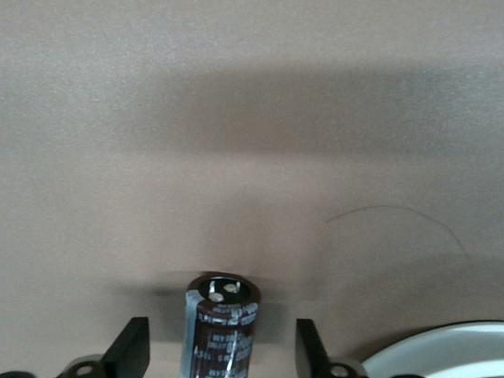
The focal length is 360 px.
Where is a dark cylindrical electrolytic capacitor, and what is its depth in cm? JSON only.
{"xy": [221, 299], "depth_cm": 14.0}
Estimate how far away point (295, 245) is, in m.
0.153
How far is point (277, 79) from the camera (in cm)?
13.4
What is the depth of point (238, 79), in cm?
13.4
